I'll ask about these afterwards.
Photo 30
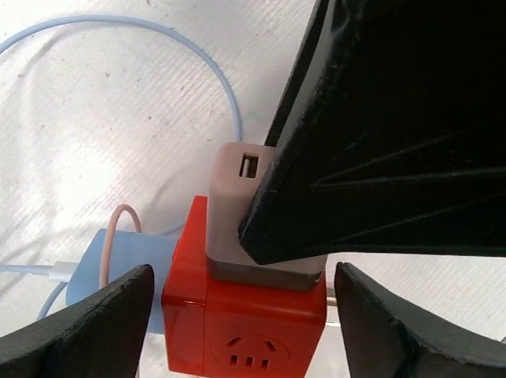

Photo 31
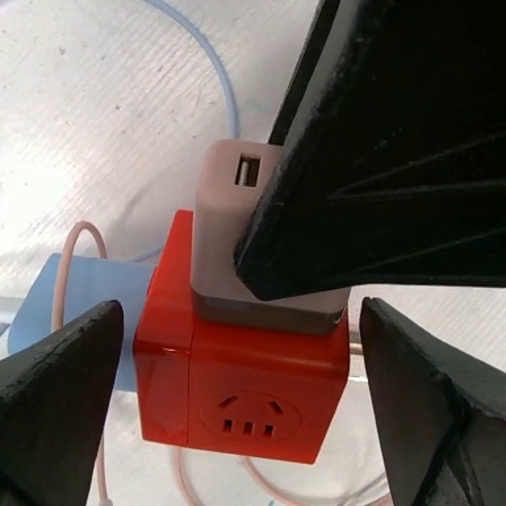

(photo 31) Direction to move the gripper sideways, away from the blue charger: right.
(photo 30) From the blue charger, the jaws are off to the right as seen in the photo.
